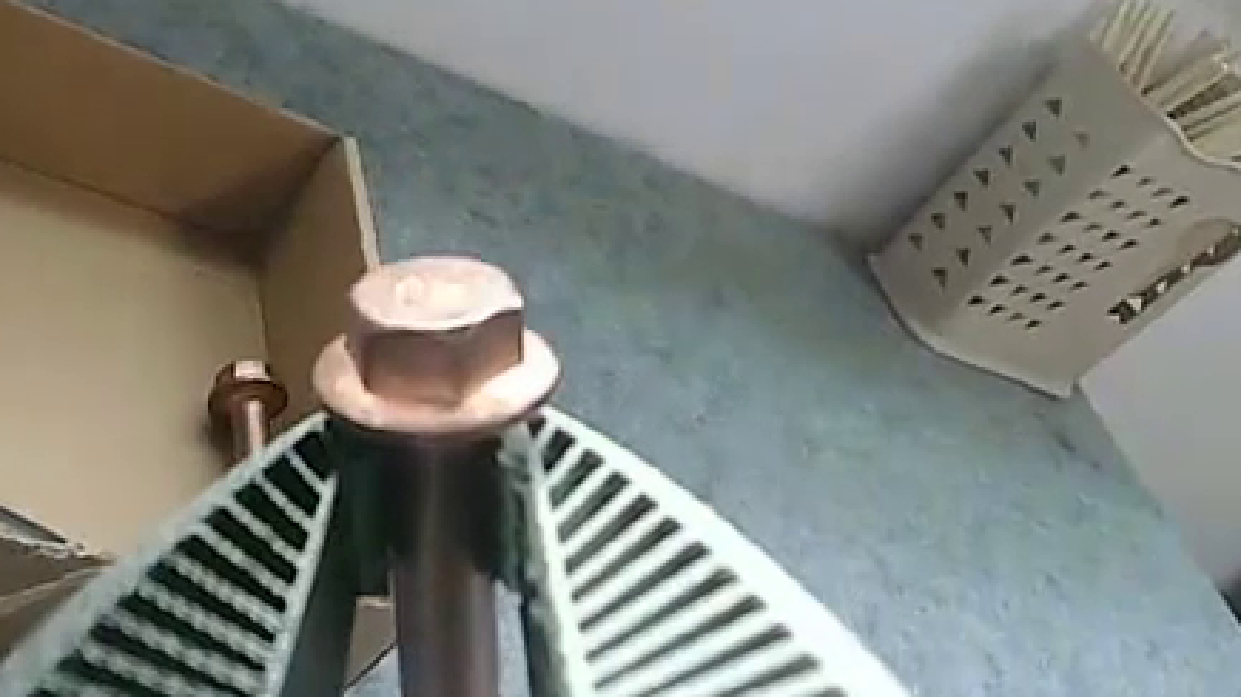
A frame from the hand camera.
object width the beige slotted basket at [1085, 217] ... 15 centimetres
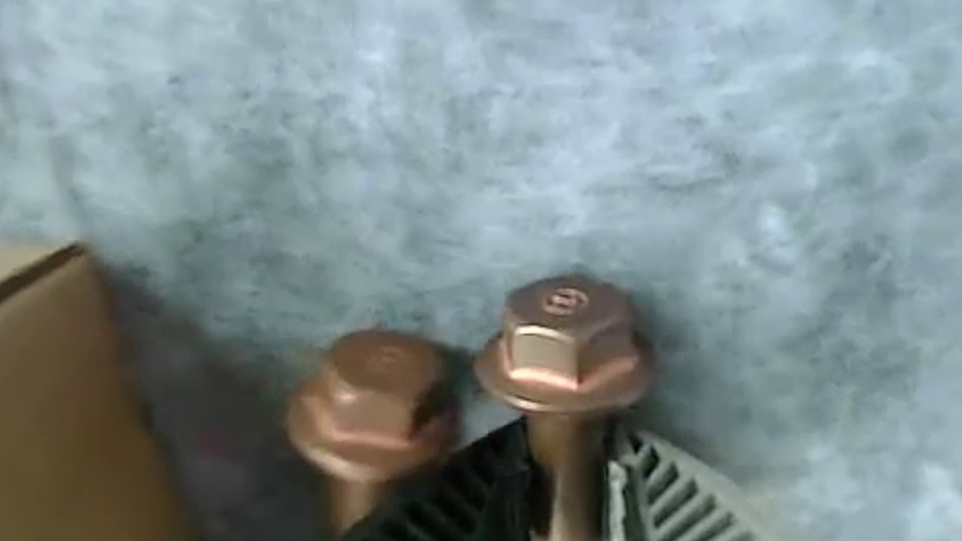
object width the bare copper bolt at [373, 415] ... 2 centimetres
